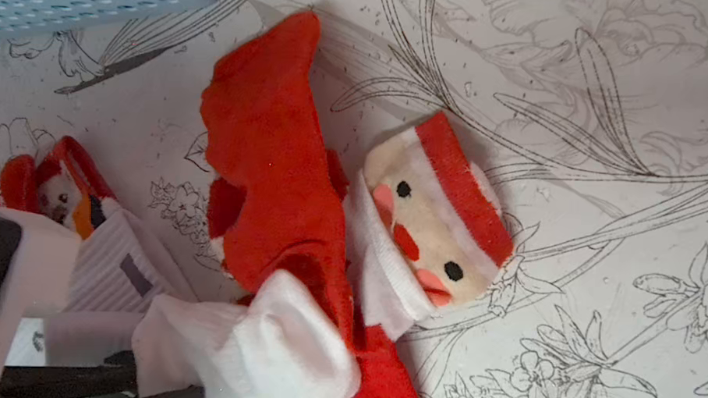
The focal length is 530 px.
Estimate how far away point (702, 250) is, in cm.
20.3
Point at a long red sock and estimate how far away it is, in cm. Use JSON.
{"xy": [277, 158], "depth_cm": 22.2}
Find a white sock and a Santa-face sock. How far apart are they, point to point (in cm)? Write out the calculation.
White sock: pixel (269, 355), depth ≈ 22.2 cm
Santa-face sock: pixel (439, 224), depth ≈ 21.5 cm
Difference in the image plane ≈ 8.8 cm
Depth difference = 22.2 − 21.5 = 0.7 cm
Total distance = √(difference in the image plane² + depth difference²) = √(8.8² + 0.7²) = 8.8 cm
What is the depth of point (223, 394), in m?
0.244
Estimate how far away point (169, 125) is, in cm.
30.4
